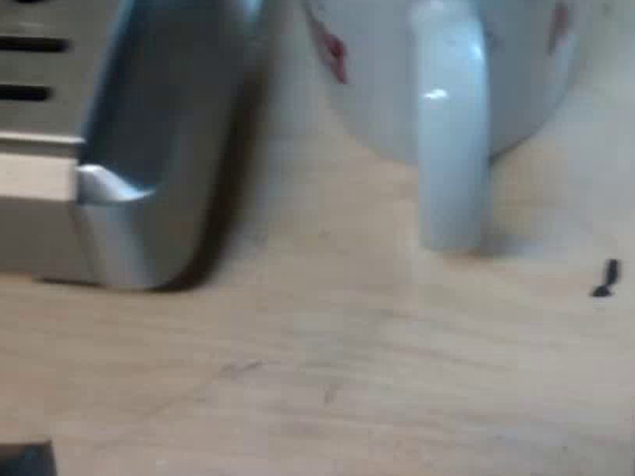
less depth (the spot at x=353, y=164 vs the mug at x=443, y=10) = mug at x=443, y=10
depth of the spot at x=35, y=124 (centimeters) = 25.9
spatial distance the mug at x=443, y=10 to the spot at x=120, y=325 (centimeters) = 13.7
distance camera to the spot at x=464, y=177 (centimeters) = 22.9
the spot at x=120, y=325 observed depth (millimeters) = 292
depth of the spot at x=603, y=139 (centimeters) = 29.7
